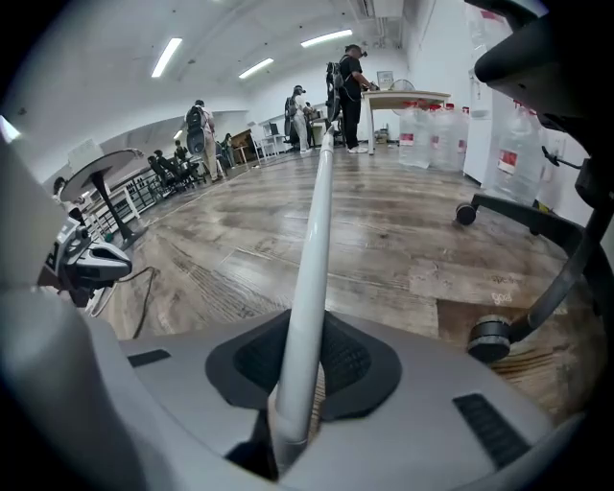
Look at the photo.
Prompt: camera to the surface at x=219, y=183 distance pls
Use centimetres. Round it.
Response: about 186 cm

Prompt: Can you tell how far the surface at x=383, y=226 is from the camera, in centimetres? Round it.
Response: about 37 cm

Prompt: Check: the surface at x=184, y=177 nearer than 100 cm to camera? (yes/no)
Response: no

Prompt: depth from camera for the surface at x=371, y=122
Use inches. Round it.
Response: about 53 in

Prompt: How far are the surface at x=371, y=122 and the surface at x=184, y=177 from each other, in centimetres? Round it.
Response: about 384 cm

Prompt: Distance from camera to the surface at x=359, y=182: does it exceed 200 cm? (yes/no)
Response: no

